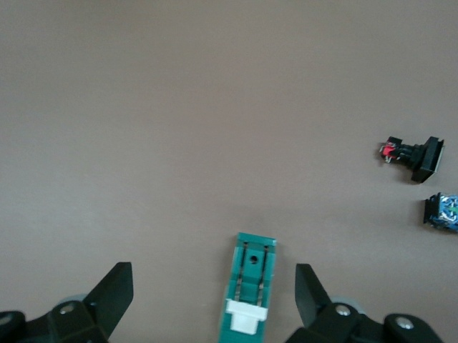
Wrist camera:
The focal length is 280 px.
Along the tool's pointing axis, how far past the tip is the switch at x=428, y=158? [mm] It's 176 millimeters.
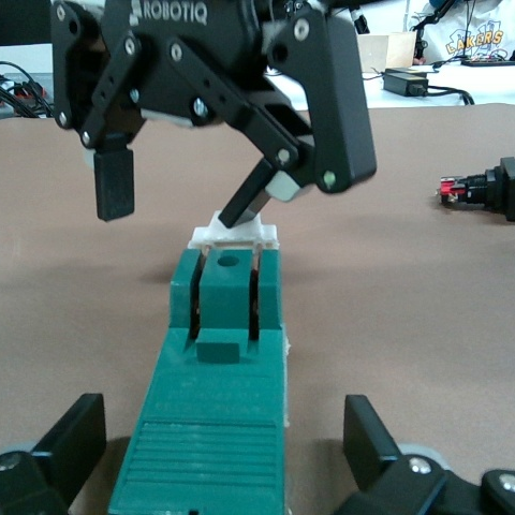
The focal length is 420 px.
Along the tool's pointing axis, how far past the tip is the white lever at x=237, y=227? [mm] It's 43 millimeters.
